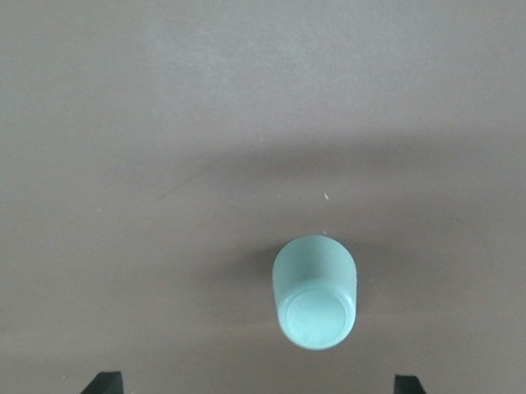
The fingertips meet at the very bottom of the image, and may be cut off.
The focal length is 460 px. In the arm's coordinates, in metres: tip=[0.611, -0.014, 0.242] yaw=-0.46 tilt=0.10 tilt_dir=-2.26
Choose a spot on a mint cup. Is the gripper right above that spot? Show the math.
Mint cup: pixel (315, 292)
Spot straight below the gripper: (285, 227)
Offset right in the image ~ 0.023 m
Offset up in the image ~ -0.026 m
Image right, in the arm's axes = (cos(yaw), sin(yaw)) = (cos(-0.46), sin(-0.46)) = (0.896, -0.444)
Image up, in the arm's axes = (-sin(yaw), cos(yaw)) = (0.444, 0.896)
Move = offset right * image right + offset up * image up = 0.023 * (0.896, -0.444) + (-0.026) * (0.444, 0.896) = (0.009, -0.034) m
Target = tip + move = (0.611, -0.014) + (0.009, -0.034) = (0.620, -0.048) m
Distance to move = sqrt(0.009**2 + (-0.034)**2) = 0.035 m
Lined up (within 0.02 m)? 0.035 >= 0.02, so no
